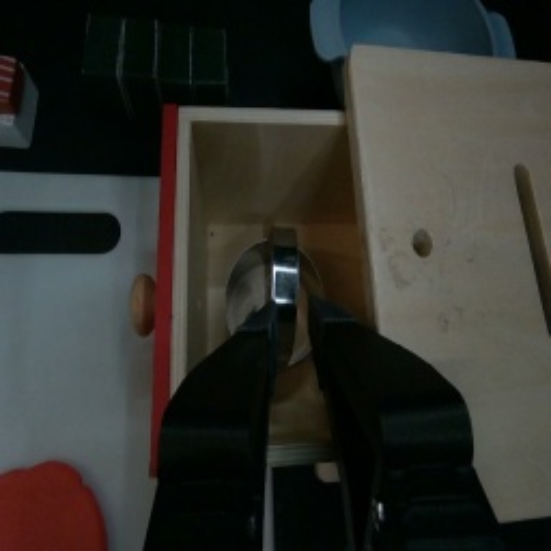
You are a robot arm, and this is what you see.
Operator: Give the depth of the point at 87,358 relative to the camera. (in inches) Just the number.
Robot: 7.3
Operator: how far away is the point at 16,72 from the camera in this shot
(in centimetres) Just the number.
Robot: 20.7
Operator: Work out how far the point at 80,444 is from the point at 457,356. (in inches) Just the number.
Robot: 7.1
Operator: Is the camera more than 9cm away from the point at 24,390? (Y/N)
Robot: Y
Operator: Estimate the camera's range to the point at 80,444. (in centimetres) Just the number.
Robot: 17.4
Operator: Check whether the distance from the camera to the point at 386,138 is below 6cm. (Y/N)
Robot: N
